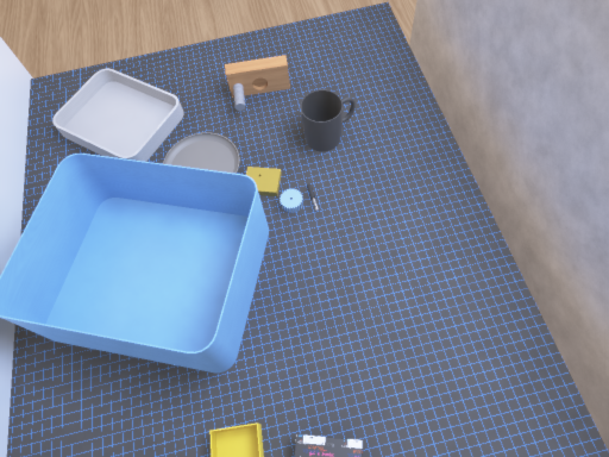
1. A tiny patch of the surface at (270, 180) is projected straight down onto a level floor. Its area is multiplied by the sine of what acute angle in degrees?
90
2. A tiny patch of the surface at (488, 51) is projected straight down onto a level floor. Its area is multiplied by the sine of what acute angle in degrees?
0
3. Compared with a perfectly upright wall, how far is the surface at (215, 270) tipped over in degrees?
90
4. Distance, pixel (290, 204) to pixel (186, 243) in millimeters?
222
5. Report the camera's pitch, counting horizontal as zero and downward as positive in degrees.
62
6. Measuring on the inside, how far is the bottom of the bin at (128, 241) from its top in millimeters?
152
